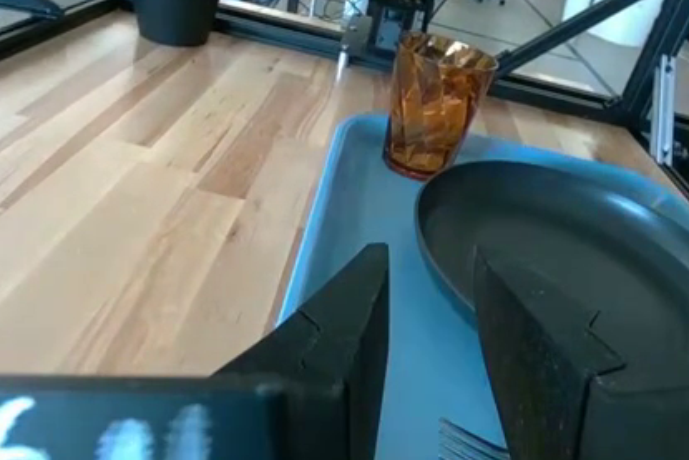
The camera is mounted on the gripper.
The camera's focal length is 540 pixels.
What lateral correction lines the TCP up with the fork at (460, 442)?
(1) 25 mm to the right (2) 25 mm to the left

1

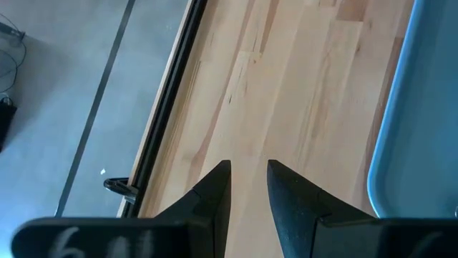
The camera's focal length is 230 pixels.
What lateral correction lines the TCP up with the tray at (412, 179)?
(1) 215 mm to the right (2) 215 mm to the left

1

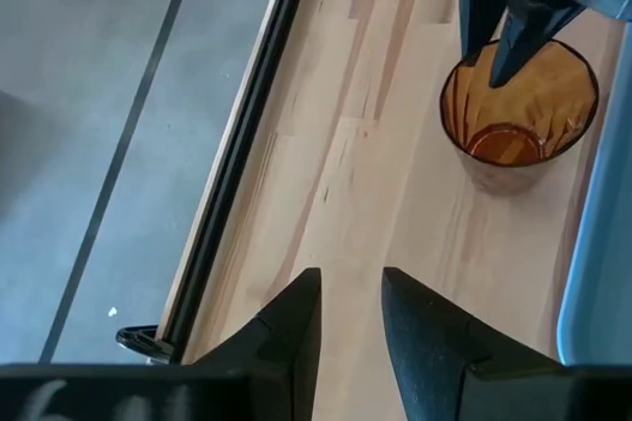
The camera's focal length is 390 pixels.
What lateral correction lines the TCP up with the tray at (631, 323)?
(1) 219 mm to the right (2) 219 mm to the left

1

